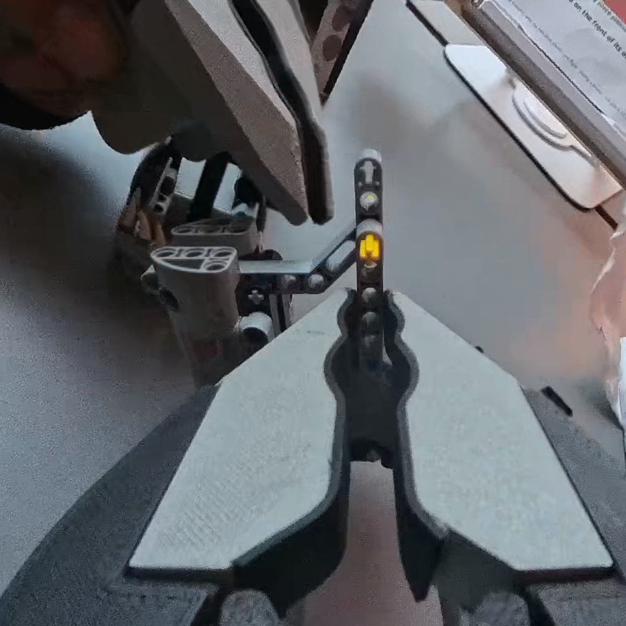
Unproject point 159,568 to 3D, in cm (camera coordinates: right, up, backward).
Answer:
(-1.9, -3.4, -6.5)

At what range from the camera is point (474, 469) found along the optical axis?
0.074m

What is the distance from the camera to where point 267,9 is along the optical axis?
0.524 feet

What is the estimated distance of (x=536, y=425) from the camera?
0.081m

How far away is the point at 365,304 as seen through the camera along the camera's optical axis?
5.22 inches

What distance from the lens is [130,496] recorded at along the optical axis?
0.076 metres

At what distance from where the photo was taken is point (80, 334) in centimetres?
19.5

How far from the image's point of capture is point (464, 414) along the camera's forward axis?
8.5cm

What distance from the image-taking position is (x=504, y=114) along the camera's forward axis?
48.8 centimetres

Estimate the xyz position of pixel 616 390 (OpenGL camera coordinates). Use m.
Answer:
(0.199, -0.051, -0.293)

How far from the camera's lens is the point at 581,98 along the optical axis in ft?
1.248

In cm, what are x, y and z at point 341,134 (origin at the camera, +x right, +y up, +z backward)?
(2.4, 12.1, -34.7)
